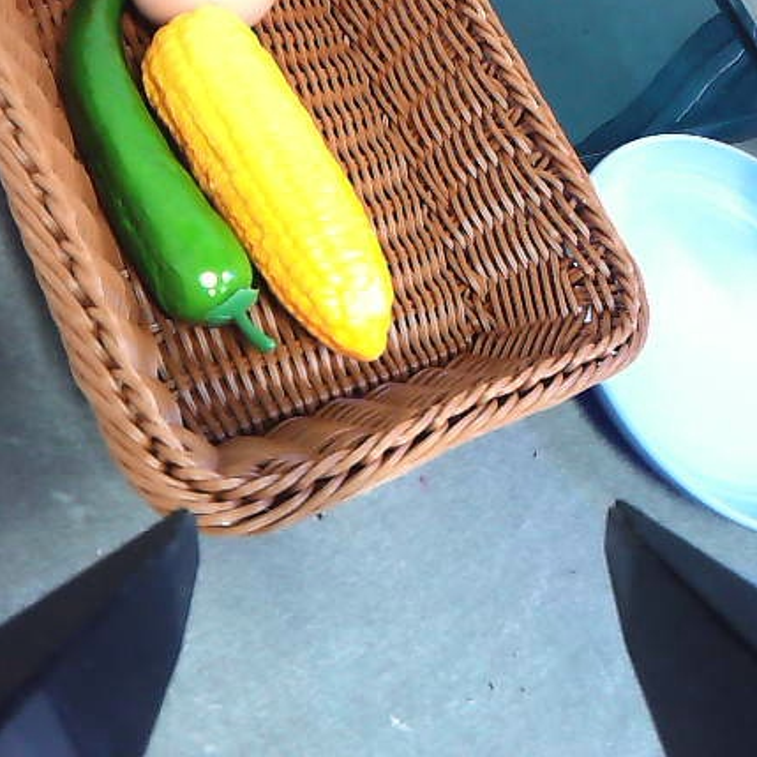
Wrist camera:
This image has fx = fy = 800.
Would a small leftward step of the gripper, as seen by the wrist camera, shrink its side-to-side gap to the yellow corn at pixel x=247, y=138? Yes
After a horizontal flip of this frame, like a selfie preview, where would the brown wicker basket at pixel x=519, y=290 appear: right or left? Left
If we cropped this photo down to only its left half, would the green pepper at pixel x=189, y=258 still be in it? Yes
